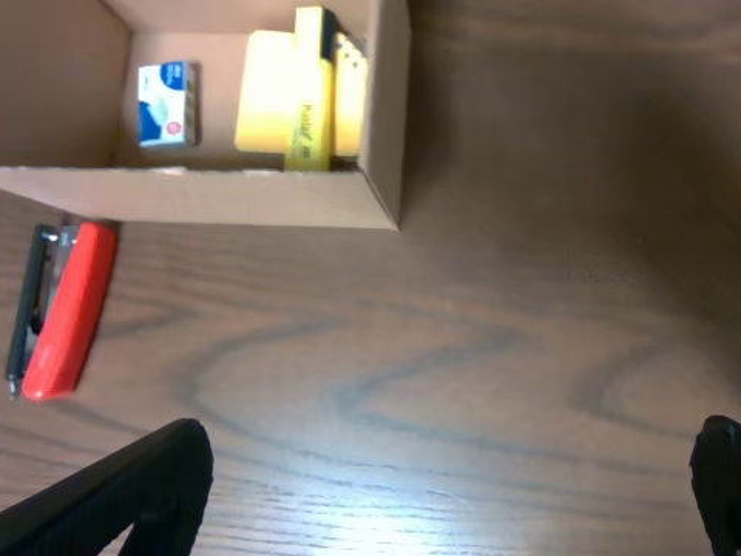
Q: How long is the stapler at its longest point? Report lengths in meters. Round it. Digits only.
A: 0.10
